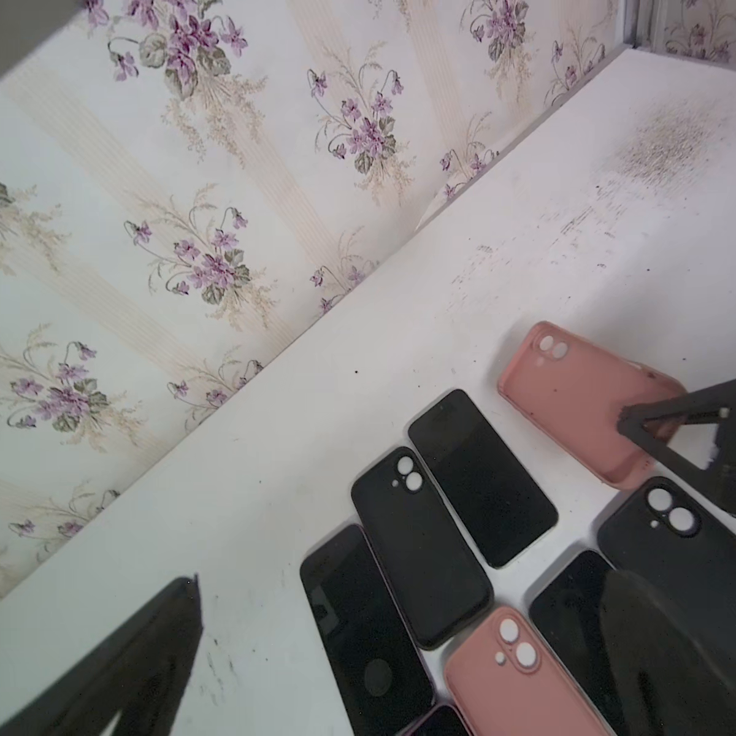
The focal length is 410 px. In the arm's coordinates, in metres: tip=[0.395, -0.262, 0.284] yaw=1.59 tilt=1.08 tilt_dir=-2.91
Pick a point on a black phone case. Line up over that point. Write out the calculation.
Black phone case: at (435, 573)
Going straight down, the gripper lands at: (531, 631)
Gap right in the picture ≈ -0.072 m
Gap up in the picture ≈ 0.041 m
Picture right, in the arm's axes = (cos(yaw), sin(yaw)) = (cos(1.59), sin(1.59)) = (-0.019, 1.000)
Picture up, in the arm's axes = (-sin(yaw), cos(yaw)) = (-1.000, -0.019)
Move = gap right × picture right + gap up × picture up = -0.072 × (-0.019, 1.000) + 0.041 × (-1.000, -0.019) = (-0.040, -0.073) m
New position = tip + move = (0.395, -0.262) + (-0.040, -0.073) = (0.355, -0.335) m
Distance to move = √((-0.040)² + (-0.073)²) = 0.083 m
Lined up before the move (within 0.02 m)? 0.083 ≥ 0.02, so no
